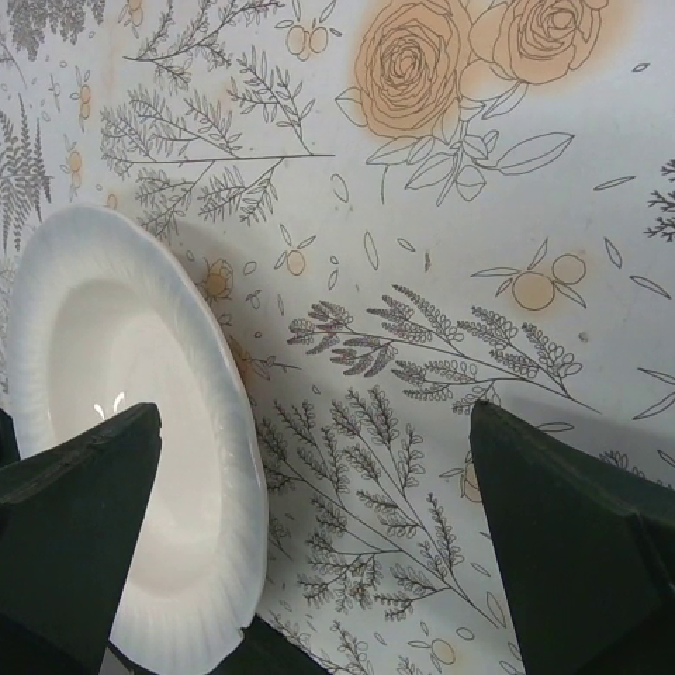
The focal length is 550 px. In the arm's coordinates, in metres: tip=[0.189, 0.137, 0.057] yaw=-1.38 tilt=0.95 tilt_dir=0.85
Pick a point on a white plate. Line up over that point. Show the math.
White plate: at (114, 331)
Spot straight below the gripper: (407, 383)
Gap right in the image ≈ -0.166 m
Gap up in the image ≈ 0.002 m
Image right, in the arm's axes = (cos(yaw), sin(yaw)) = (cos(-1.38), sin(-1.38)) = (0.190, -0.982)
Image up, in the arm's axes = (-sin(yaw), cos(yaw)) = (0.982, 0.190)
Move = gap right × image right + gap up × image up = -0.166 × (0.190, -0.982) + 0.002 × (0.982, 0.190) = (-0.030, 0.163) m
Target = tip + move = (0.189, 0.137) + (-0.030, 0.163) = (0.159, 0.300) m
Distance to move = √((-0.030)² + 0.163²) = 0.166 m
Lined up before moving (within 0.02 m)? 0.166 ≥ 0.02, so no
